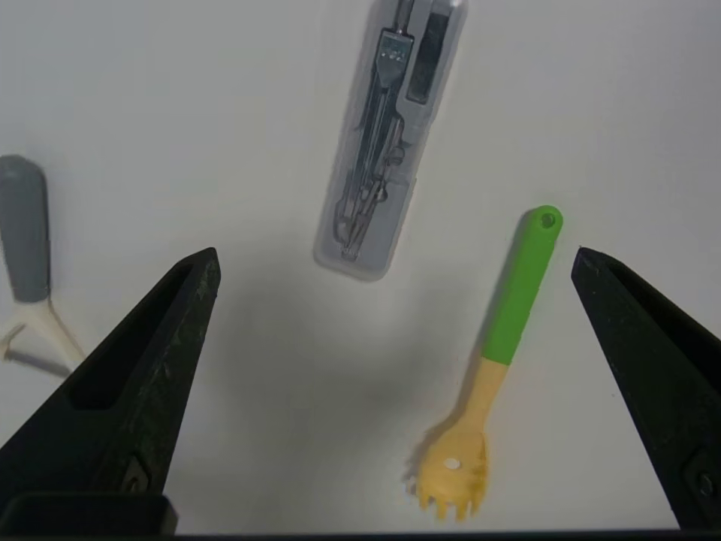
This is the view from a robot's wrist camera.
Operator: Say the depth of the spot at [656, 245]. Measure in mm. Digits only.
Robot: 214
Operator: Looking at this photo, what's the depth of the spot at [182, 146], in mm? Digits only.
Robot: 251
Operator: i need the depth for the spot at [380, 363]
Measure in mm. Digits only.
Robot: 270
Operator: How far is the spot at [71, 182] from me, looking through this camera, in mm? Digits only.
Robot: 274
Operator: I need the actual distance from the spot at [656, 245] to the spot at [182, 146], not the on-screen one. Measure in mm. Digits only.
Robot: 233
Operator: In this image, which is closer: the spot at [66, 273] or the spot at [515, 336]?
Robot: spot at [515, 336]
Operator: How far is the spot at [556, 315] from me, looking through this camera, in mm? Digits only.
Robot: 235
